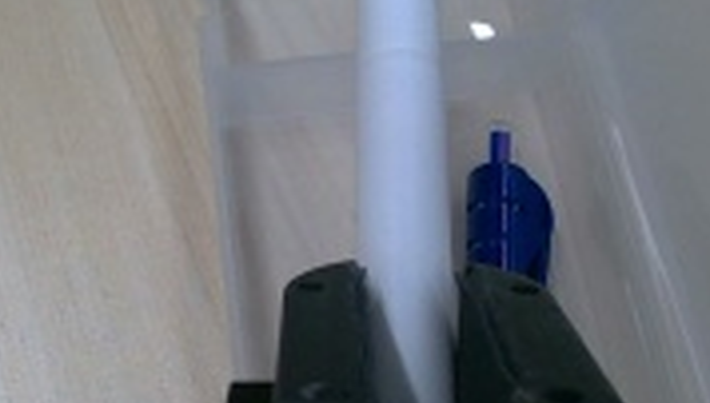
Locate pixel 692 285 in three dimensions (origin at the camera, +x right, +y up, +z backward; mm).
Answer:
(58, -15, -150)

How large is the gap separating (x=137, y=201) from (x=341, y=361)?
10.8 centimetres

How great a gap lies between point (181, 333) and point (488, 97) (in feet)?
0.268

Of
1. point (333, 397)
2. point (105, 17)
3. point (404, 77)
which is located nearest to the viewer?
point (333, 397)

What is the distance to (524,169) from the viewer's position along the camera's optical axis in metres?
0.169

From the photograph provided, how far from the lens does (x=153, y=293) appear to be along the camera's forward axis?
16.4 cm

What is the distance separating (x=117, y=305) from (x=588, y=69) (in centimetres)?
10.3

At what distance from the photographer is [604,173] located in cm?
17.3

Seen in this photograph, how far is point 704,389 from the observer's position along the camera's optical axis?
0.148 metres

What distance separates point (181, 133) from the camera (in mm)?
180

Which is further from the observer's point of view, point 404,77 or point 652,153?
point 652,153

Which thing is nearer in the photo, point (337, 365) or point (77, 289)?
point (337, 365)

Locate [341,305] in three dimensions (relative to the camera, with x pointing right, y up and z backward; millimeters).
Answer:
(-1, -10, -85)

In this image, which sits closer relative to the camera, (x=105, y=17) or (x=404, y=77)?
(x=404, y=77)

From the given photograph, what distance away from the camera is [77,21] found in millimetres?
191

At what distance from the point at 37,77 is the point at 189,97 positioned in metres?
0.033

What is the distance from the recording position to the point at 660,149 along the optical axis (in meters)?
0.157

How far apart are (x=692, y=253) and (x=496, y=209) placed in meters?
0.035

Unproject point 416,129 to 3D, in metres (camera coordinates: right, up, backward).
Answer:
(0.007, 0.008, -0.098)

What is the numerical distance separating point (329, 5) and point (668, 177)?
0.083 metres

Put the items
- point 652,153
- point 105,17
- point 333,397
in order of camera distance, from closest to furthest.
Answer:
point 333,397 < point 652,153 < point 105,17

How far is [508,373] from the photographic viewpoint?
0.073m

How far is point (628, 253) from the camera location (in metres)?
0.170
